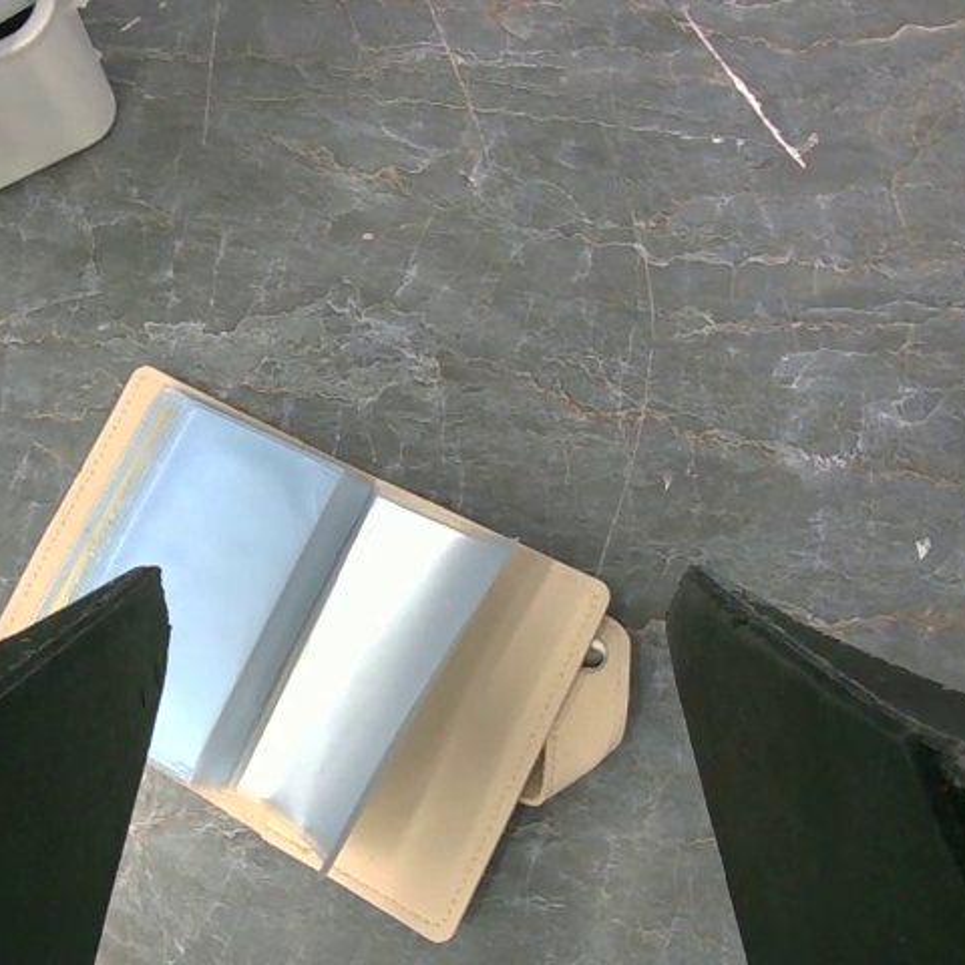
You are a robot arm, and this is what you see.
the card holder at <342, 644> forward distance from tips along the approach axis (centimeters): 4
